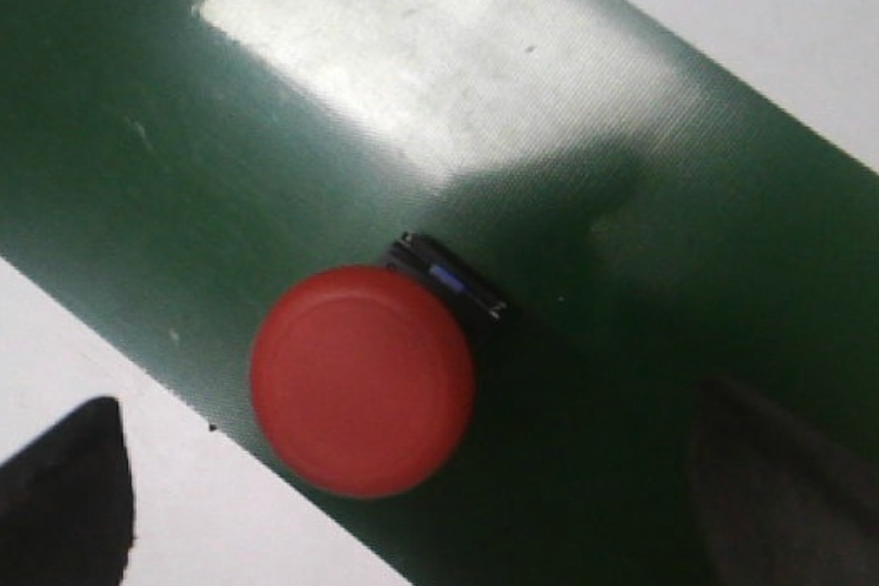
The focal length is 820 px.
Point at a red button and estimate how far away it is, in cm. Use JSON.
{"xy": [362, 358], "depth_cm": 12.8}
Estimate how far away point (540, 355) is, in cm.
20.2
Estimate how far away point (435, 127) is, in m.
0.206
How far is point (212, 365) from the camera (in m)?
0.217
